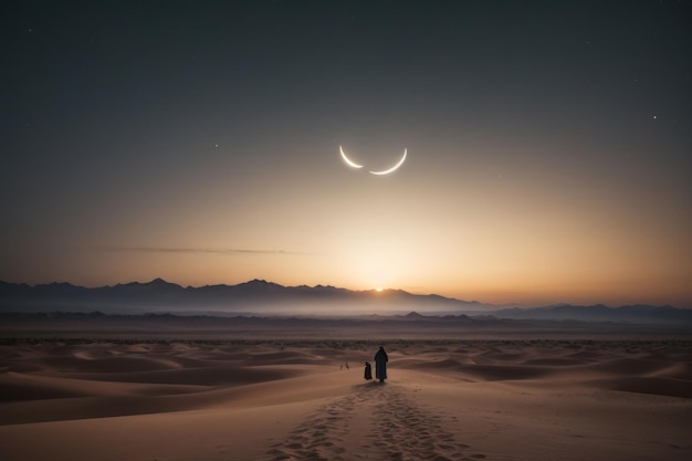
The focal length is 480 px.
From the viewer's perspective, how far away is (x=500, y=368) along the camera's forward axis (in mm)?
29547

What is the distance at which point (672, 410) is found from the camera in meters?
13.5

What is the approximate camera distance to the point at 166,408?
17781 millimetres

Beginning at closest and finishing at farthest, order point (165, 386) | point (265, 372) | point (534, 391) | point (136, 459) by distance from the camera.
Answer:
point (136, 459) → point (534, 391) → point (165, 386) → point (265, 372)

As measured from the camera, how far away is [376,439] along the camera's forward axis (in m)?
9.16

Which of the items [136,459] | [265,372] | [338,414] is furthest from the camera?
[265,372]

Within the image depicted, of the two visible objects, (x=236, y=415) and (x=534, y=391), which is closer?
(x=236, y=415)

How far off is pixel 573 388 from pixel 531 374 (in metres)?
8.08

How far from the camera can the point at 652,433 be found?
34.6 feet

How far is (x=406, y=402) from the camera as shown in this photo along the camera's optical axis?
13.2 m

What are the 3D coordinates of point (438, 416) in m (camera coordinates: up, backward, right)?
(-4.31, -11.16, 2.14)

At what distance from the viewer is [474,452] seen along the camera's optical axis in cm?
817

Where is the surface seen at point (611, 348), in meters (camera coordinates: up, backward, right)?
(-12.94, -52.66, 29.09)

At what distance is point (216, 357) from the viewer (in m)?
39.1

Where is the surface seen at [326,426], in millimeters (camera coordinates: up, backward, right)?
(-4189, -10305, -414)

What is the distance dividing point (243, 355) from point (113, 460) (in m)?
33.4

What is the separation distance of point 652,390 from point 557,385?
380 centimetres

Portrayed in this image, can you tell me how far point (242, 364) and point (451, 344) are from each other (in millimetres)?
38100

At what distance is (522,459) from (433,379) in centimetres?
1582

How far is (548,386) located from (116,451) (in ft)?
61.1

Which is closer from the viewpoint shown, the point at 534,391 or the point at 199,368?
the point at 534,391

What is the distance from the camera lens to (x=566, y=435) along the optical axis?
9.88 m
